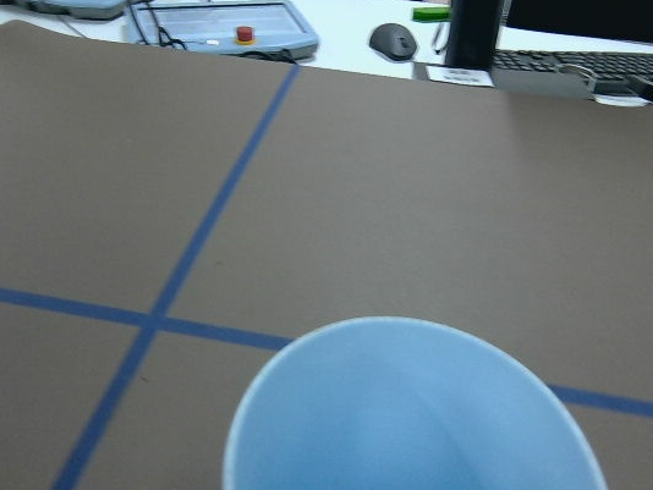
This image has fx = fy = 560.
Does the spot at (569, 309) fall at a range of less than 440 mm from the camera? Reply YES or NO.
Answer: YES
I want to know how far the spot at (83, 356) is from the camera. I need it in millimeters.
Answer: 306 mm
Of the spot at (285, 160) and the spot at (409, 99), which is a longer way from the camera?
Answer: The spot at (409, 99)
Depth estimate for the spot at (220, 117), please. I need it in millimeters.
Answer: 516 mm
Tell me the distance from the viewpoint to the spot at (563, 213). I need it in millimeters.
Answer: 430 mm
